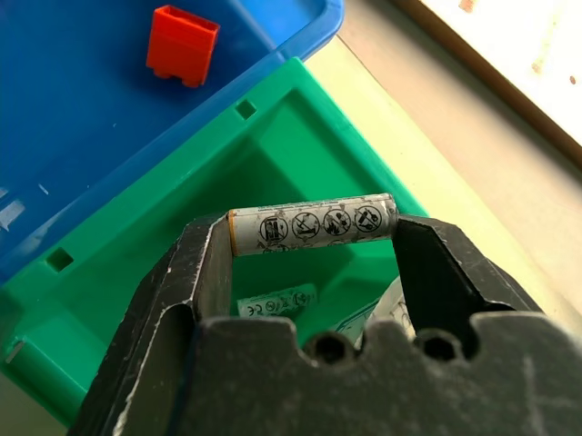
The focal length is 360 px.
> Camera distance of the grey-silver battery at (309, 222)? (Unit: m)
0.101 m
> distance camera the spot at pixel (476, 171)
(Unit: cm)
24.3 cm
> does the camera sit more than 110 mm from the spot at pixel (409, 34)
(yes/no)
Yes
